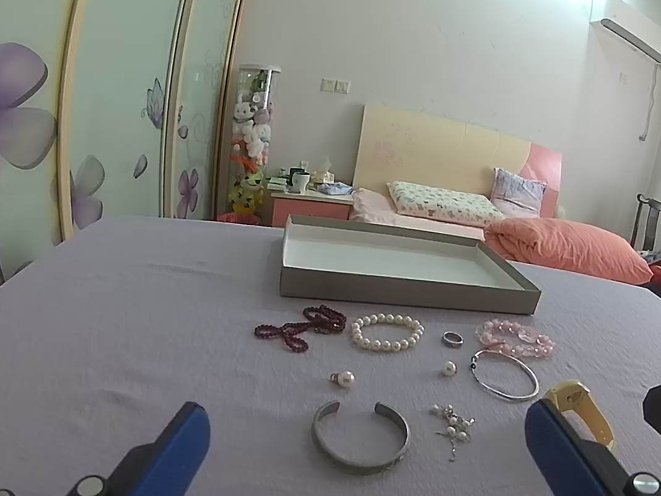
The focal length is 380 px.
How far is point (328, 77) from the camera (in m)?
2.08
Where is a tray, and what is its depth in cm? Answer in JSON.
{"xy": [409, 292], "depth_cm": 42.7}
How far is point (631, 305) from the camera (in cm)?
60.9
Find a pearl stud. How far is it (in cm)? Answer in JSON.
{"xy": [344, 379], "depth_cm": 29.3}
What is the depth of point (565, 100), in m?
2.28
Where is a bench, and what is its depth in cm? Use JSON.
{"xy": [123, 341], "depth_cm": 28.5}
